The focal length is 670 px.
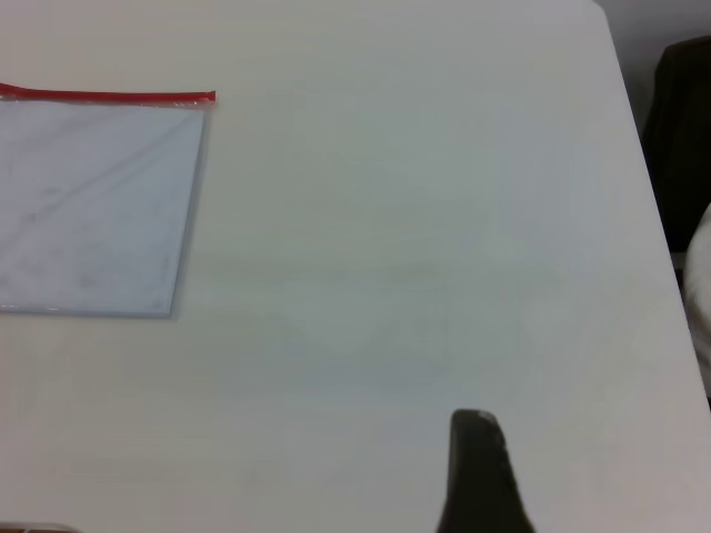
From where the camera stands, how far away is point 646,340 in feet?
1.744

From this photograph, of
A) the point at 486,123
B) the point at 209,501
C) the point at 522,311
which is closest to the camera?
the point at 209,501

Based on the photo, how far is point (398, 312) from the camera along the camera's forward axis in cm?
53.5

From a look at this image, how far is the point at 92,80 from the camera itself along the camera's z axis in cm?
65.4

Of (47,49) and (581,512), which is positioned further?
(47,49)

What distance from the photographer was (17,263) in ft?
1.774

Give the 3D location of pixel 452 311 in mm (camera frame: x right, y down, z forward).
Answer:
(82, 31, 538)

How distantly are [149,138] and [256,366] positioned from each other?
25.1 centimetres

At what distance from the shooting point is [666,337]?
534 mm

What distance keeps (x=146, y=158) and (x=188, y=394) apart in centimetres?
23.2

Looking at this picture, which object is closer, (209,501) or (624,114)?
(209,501)

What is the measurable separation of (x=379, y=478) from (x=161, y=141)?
35.7cm

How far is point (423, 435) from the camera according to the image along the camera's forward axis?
482 mm

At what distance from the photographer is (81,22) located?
697 mm

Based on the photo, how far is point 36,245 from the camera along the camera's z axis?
55.1 centimetres

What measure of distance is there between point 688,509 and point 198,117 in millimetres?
512

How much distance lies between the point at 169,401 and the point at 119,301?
0.311 feet

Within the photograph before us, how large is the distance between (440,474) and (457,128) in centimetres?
33.1

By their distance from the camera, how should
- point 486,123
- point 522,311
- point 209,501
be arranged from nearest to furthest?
point 209,501 → point 522,311 → point 486,123

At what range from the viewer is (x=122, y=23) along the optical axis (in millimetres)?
700

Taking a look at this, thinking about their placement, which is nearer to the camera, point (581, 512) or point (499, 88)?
point (581, 512)

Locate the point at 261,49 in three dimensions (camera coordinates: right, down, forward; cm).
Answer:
(-8.9, -22.6, 68.9)

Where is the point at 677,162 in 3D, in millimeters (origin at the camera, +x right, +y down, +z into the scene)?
(540, -181, 1124)
